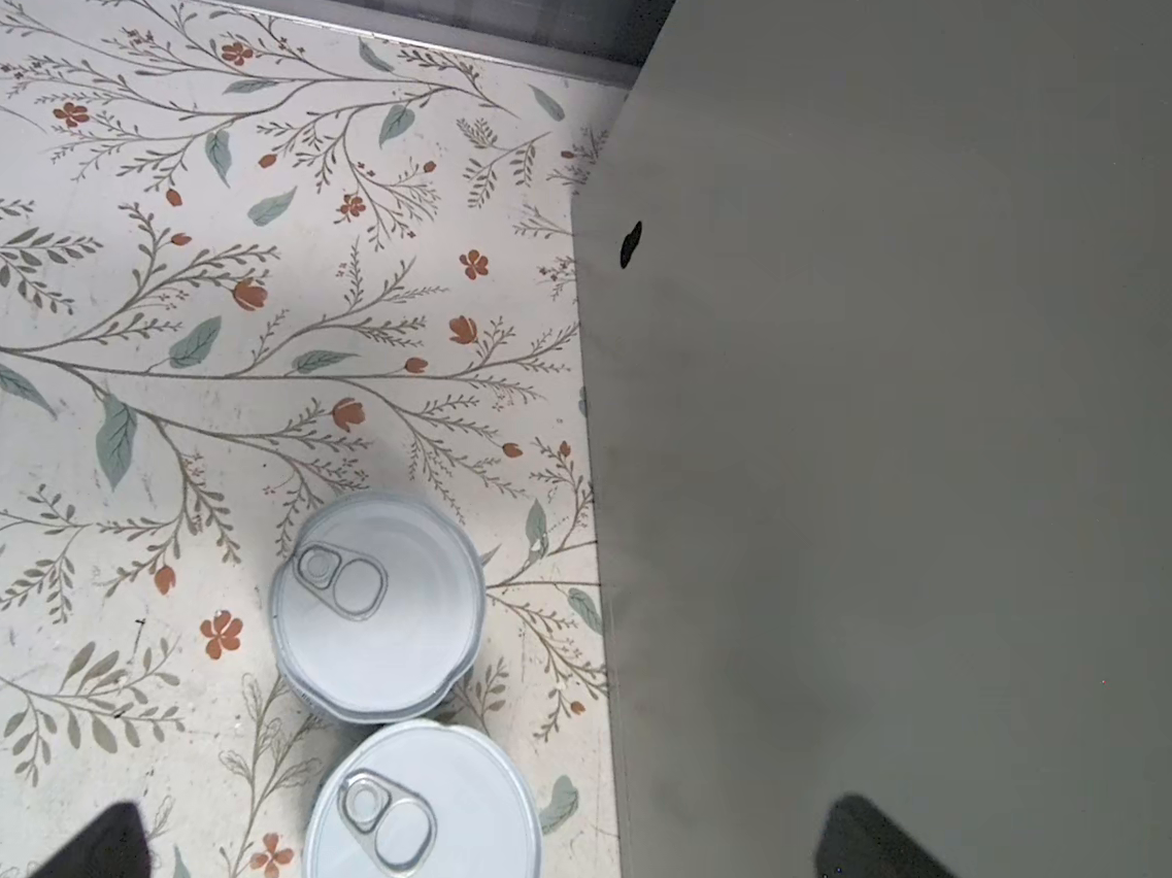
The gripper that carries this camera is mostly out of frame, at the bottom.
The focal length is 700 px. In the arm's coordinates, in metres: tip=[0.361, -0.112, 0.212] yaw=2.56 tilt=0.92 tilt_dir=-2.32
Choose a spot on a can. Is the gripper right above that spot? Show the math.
Can: pixel (425, 851)
Where the gripper would land: (378, 816)
Offset right in the image ≈ 0.015 m
Offset up in the image ≈ -0.010 m
Image right, in the arm's axes = (cos(yaw), sin(yaw)) = (cos(2.56), sin(2.56)) = (-0.836, 0.549)
Image up, in the arm's axes = (-sin(yaw), cos(yaw)) = (-0.549, -0.836)
Move = offset right × image right + offset up × image up = 0.015 × (-0.836, 0.549) + (-0.010) × (-0.549, -0.836) = (-0.007, 0.017) m
New position = tip + move = (0.361, -0.112) + (-0.007, 0.017) = (0.354, -0.095) m
Length of the move = √((-0.007)² + 0.017²) = 0.018 m
Lined up (within 0.02 m)? 0.018 < 0.02, so yes
